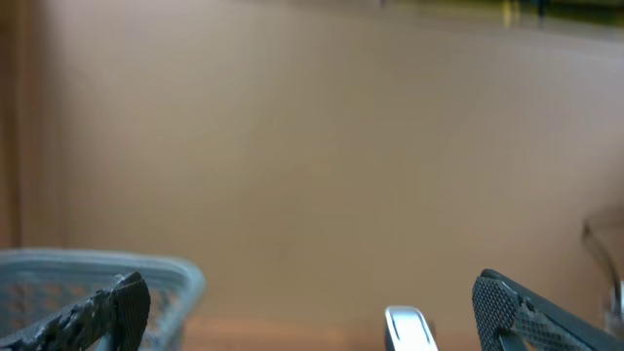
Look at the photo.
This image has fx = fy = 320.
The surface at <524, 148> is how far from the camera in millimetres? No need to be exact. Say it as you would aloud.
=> seven hundred thirty-seven millimetres
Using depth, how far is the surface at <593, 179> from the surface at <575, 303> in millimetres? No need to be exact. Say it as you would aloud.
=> three hundred twenty-two millimetres
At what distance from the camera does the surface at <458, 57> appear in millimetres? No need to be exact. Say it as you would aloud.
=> seven hundred millimetres
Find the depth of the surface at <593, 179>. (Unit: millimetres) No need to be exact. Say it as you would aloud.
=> seven hundred fifty-five millimetres
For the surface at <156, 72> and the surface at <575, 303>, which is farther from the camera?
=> the surface at <575, 303>
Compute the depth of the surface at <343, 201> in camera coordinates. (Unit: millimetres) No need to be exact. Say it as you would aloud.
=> seven hundred thirty-five millimetres
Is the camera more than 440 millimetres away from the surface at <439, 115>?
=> yes
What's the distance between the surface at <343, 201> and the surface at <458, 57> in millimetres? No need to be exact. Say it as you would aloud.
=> four hundred twelve millimetres
